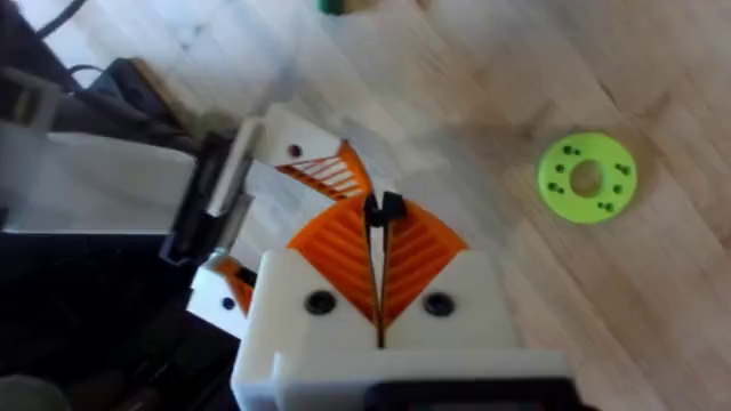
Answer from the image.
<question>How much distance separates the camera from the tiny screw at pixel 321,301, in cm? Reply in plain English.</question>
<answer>The distance between the lens and the tiny screw at pixel 321,301 is 14.3 cm.</answer>
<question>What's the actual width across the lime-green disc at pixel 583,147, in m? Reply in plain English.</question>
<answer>Width-wise, the lime-green disc at pixel 583,147 comes in at 0.091 m.</answer>
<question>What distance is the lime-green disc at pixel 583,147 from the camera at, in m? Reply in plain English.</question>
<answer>The lime-green disc at pixel 583,147 appears at a camera distance of 0.406 m.</answer>
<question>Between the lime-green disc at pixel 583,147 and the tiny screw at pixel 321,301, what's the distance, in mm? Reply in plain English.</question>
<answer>The direct distance between the lime-green disc at pixel 583,147 and the tiny screw at pixel 321,301 works out to 355 mm.</answer>
